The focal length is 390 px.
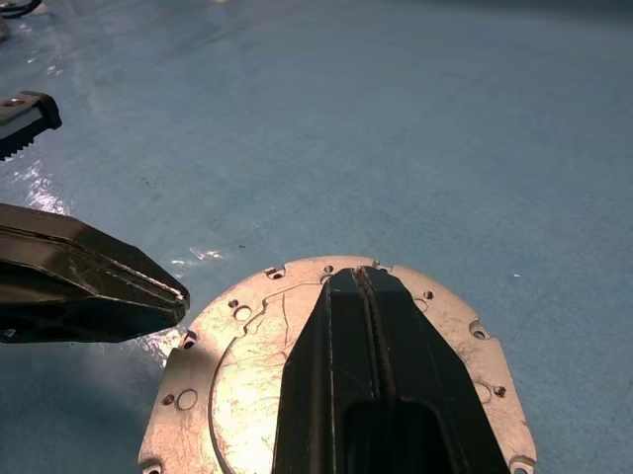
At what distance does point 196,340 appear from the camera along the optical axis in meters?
0.108

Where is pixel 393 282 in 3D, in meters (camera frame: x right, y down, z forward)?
(0.019, 0.011, 0.091)

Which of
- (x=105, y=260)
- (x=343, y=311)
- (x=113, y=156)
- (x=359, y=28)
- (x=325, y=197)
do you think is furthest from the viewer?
(x=359, y=28)

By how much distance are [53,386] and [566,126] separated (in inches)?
12.64

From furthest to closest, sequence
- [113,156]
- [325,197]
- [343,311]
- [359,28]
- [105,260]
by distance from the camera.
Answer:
[359,28]
[113,156]
[325,197]
[105,260]
[343,311]

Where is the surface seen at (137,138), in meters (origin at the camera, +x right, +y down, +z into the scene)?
(-0.139, -0.078, 0.310)

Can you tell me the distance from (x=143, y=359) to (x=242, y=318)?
80mm

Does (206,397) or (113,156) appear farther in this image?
(113,156)

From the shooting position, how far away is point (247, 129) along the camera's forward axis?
297 millimetres

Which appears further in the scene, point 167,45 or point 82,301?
point 167,45

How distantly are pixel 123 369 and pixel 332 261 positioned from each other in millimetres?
106

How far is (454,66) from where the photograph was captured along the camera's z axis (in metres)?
0.334

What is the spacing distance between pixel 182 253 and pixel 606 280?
0.200 m

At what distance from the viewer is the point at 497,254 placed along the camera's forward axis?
0.185 metres

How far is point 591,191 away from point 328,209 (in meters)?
0.143

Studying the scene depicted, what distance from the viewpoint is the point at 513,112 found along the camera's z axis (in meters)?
0.274

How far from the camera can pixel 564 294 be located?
0.165 meters

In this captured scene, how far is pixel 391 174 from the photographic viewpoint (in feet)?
0.775

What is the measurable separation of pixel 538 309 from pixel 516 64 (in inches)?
9.89

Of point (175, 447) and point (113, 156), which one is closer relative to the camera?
point (175, 447)

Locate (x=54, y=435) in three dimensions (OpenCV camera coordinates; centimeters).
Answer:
(-9.8, 7.6, 14.8)

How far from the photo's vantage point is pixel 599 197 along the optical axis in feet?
0.673

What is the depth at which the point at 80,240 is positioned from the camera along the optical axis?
9.8cm
